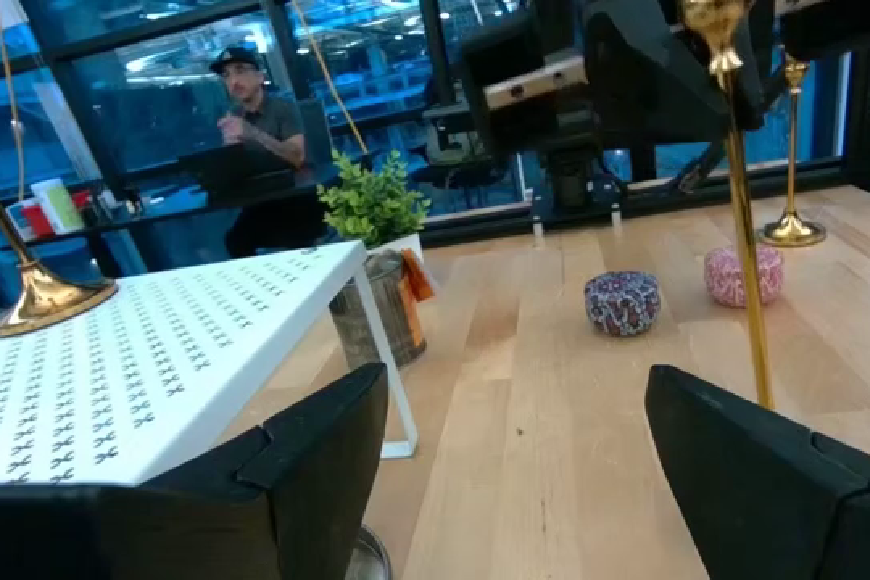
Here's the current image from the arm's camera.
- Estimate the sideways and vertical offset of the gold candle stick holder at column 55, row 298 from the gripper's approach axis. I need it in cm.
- left: 24.4cm / down: 4.6cm
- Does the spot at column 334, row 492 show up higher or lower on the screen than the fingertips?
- lower
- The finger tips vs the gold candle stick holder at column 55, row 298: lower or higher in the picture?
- lower
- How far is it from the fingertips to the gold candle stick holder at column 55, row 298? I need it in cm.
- 30.5cm
